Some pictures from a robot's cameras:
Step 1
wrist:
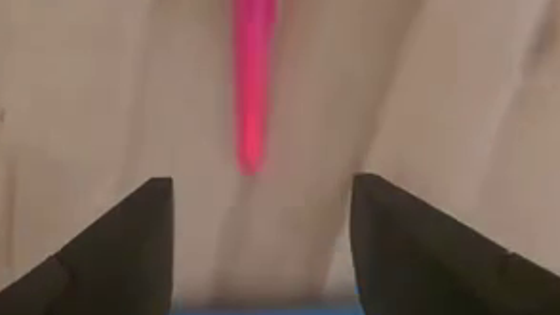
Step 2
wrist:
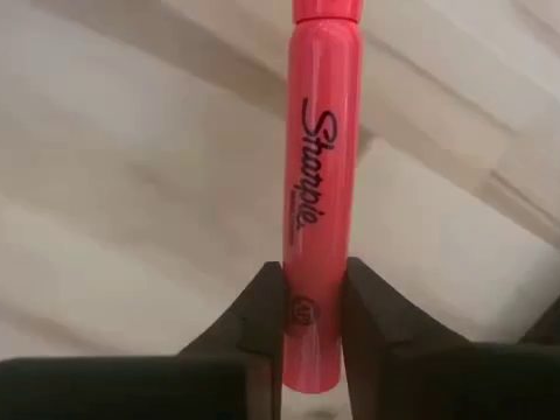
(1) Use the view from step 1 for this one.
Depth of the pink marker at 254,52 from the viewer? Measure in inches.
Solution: Around 8.7 inches
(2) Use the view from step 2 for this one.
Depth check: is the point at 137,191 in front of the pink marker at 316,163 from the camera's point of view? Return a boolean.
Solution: False
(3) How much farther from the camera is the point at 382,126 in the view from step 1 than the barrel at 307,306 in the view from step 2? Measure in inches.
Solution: 5.8 inches
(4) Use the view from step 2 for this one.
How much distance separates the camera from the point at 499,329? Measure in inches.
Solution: Around 7.0 inches
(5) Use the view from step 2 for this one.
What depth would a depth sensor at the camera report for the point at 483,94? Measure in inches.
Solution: Around 5.6 inches
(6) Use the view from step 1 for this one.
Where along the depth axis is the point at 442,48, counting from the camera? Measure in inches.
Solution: Around 9.1 inches
